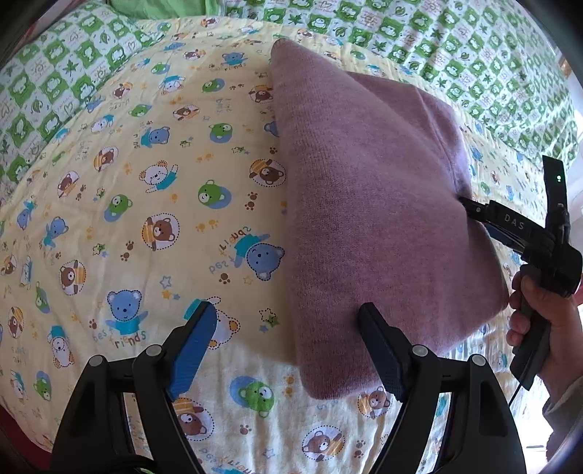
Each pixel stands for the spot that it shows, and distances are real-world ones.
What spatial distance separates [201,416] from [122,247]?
132mm

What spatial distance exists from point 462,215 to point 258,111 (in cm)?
22.4

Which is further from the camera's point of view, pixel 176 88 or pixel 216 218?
pixel 176 88

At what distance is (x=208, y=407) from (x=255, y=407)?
0.03 m

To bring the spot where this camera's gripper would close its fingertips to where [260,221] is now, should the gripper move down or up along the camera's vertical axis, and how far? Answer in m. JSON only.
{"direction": "up", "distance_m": 0.053}

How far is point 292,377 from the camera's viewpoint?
129 millimetres

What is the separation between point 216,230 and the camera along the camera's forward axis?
0.16m

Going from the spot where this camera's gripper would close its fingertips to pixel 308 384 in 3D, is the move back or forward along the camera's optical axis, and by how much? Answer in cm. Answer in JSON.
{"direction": "back", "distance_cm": 2.8}

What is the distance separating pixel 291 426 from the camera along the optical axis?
0.369ft

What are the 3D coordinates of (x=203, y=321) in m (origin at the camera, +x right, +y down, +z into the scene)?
(-0.040, 0.036, 0.098)

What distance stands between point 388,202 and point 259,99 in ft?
0.61

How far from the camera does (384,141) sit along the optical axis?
0.472ft

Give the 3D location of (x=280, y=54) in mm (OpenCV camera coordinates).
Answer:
(-7, -196, 169)

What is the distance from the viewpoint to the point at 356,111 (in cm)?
14.5

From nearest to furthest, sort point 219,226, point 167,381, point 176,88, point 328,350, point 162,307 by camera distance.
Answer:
1. point 167,381
2. point 328,350
3. point 162,307
4. point 219,226
5. point 176,88

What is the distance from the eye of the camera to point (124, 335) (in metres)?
0.11

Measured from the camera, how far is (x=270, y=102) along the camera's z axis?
0.701ft

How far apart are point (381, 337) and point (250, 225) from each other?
4.69 inches

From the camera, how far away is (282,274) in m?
0.16

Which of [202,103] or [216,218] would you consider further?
[202,103]

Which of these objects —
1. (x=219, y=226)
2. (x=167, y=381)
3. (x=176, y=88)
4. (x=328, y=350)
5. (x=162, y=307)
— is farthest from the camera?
(x=176, y=88)

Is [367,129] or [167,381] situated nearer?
[167,381]

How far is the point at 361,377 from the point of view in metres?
0.10

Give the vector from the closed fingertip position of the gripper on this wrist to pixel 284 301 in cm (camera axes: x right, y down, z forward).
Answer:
(-0.1, 0.3, 1.9)

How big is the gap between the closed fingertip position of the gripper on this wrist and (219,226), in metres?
0.07

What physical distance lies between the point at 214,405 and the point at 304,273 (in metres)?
0.10

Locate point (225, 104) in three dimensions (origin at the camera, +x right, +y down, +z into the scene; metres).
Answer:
(-0.067, -0.155, 0.205)
